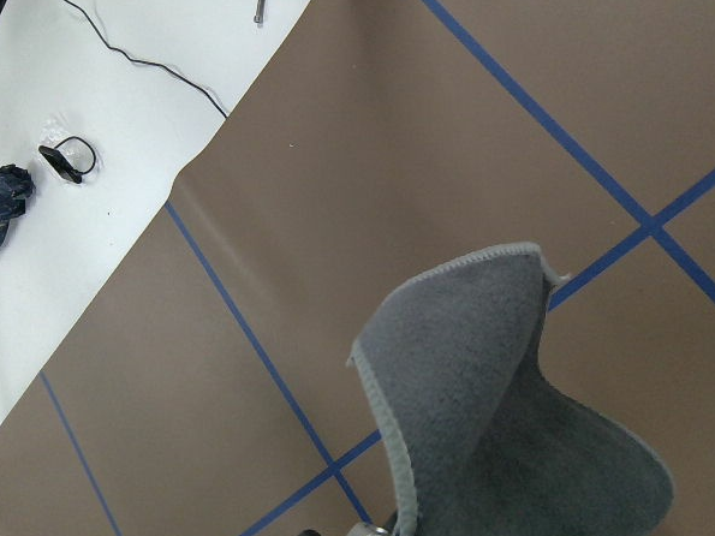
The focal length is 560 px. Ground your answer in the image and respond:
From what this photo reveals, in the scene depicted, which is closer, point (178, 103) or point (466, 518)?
point (466, 518)

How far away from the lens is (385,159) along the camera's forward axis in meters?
0.57

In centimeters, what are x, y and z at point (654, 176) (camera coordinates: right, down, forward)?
(23.7, -7.3, 44.3)

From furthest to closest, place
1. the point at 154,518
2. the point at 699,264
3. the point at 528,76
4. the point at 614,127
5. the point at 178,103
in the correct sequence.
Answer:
1. the point at 178,103
2. the point at 154,518
3. the point at 528,76
4. the point at 614,127
5. the point at 699,264

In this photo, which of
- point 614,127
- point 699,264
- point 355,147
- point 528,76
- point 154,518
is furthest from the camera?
point 154,518

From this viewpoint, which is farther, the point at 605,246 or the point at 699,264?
the point at 605,246

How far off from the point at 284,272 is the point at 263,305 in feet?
0.17

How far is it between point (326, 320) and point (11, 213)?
0.80 m

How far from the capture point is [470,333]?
0.20 metres

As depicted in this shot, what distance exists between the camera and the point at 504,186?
0.51m

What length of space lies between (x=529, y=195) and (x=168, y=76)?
0.63 meters

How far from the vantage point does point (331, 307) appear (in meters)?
0.61

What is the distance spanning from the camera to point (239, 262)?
2.203 ft

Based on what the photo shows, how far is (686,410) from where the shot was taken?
43.6cm

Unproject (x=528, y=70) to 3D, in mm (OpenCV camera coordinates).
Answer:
(150, -174, 490)

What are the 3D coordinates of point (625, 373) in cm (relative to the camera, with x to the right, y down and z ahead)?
(22.2, 8.7, 45.8)

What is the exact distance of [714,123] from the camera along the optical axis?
42.1cm

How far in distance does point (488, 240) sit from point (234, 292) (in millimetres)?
321

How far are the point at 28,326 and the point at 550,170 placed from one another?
104.3 cm

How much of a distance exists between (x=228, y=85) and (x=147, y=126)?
0.599ft

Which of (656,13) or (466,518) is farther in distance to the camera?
(656,13)

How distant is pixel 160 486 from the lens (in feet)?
2.50

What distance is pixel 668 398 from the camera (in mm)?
443
